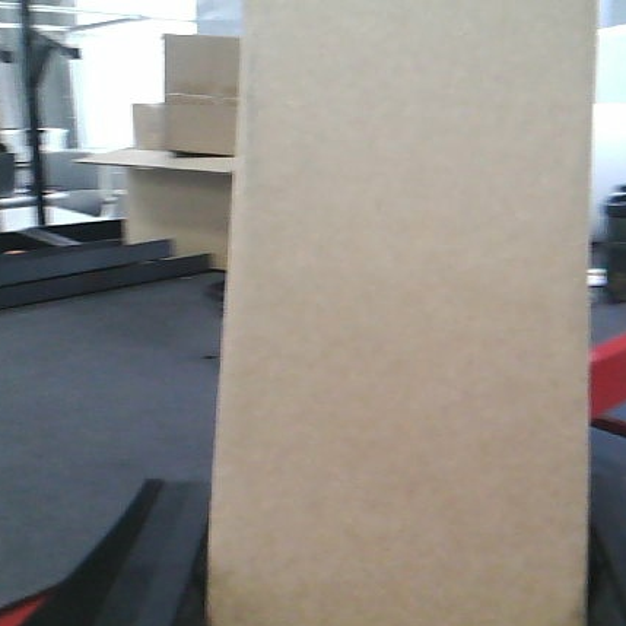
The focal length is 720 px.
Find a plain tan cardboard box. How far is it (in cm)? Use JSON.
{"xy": [403, 365], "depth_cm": 9.7}
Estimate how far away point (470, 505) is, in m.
0.10
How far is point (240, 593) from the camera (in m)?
0.09
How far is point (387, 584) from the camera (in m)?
0.10
